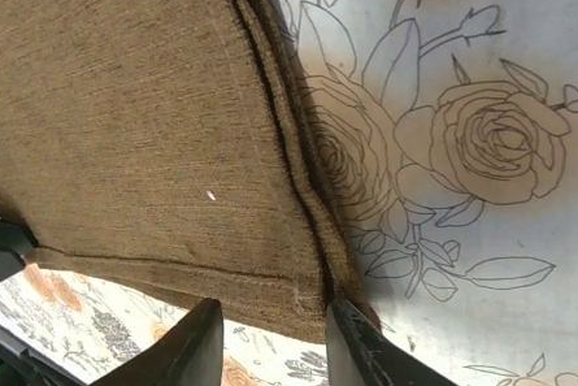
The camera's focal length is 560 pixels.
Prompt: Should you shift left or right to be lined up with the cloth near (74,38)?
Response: Going by the photo, left.

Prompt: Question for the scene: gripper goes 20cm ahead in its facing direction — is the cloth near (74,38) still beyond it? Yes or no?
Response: no

